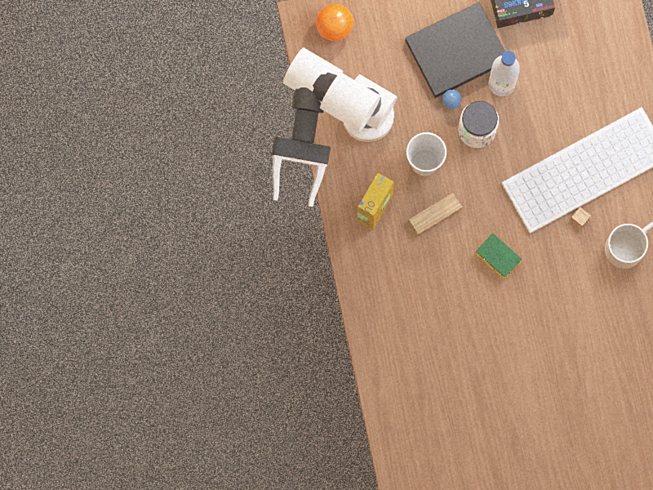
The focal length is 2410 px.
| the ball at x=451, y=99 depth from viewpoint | 5.34 m. |
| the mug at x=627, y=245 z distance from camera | 5.32 m. |
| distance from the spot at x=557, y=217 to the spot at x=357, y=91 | 0.66 m. |
